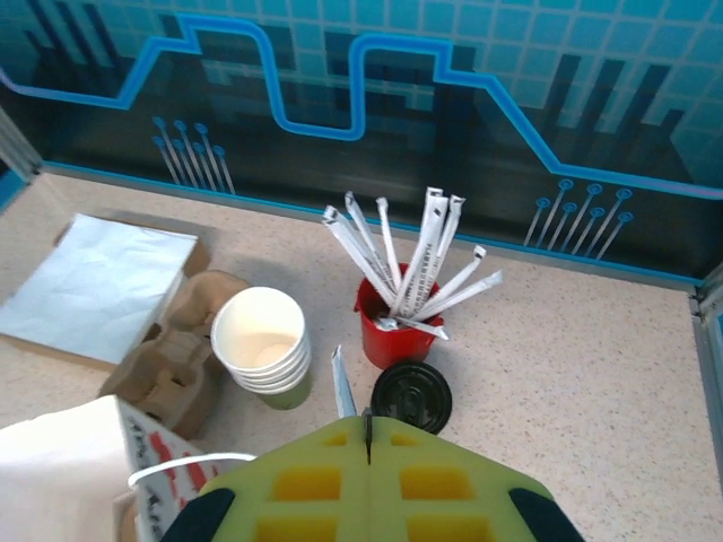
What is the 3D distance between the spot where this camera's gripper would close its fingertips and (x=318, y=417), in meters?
0.476

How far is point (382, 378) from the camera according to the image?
505mm

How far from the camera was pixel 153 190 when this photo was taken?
31.06 inches

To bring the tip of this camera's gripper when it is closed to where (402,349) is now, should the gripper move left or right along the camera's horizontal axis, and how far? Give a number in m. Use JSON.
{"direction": "right", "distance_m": 0.045}

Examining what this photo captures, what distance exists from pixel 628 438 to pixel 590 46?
441 mm

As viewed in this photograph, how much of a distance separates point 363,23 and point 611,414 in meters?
0.546

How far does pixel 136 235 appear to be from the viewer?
639 millimetres

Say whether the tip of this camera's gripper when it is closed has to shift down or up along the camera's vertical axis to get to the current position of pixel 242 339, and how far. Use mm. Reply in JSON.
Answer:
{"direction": "down", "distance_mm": 30}

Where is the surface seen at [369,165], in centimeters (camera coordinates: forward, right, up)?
(64.9, 1.0, 16.1)

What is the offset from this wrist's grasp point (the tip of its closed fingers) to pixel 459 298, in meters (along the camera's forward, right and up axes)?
(0.374, 0.100, 0.010)

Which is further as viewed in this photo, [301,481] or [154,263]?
[154,263]

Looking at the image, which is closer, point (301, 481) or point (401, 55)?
point (301, 481)

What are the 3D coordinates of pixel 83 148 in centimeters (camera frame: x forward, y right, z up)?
(79.0, -50.5, 22.9)

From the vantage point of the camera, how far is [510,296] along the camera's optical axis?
2.088 ft

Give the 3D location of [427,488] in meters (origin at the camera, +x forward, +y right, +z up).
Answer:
(0.071, 0.010, -0.034)

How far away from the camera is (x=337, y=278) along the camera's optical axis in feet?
2.169

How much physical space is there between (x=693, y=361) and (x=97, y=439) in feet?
2.212

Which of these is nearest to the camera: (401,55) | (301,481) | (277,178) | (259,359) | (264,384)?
(301,481)

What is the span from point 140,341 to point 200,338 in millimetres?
88

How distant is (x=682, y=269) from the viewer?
25.60 inches

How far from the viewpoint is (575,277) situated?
2.138 ft

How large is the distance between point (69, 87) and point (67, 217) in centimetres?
21.1

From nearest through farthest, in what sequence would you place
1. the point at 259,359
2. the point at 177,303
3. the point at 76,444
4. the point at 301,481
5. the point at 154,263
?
the point at 301,481 → the point at 76,444 → the point at 259,359 → the point at 177,303 → the point at 154,263

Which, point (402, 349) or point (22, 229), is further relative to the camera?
point (22, 229)

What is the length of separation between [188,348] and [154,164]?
1.384 ft

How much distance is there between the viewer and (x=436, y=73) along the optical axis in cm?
51.3

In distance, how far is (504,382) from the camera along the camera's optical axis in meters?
0.563
